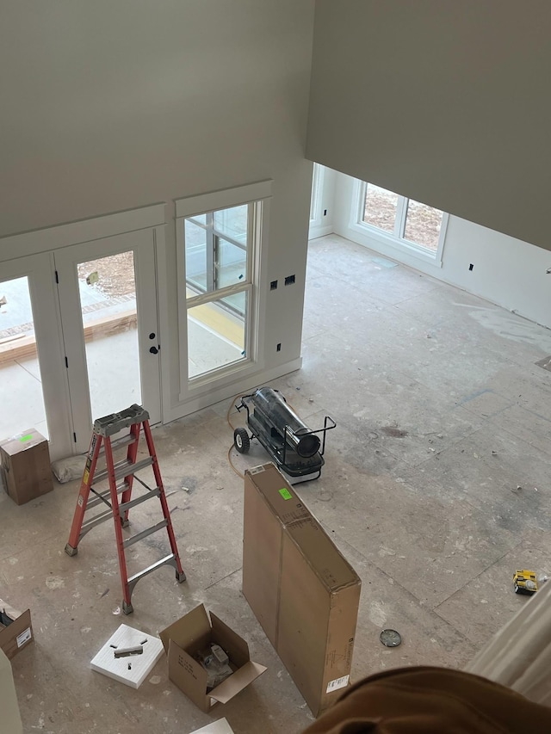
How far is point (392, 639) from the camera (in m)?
4.500
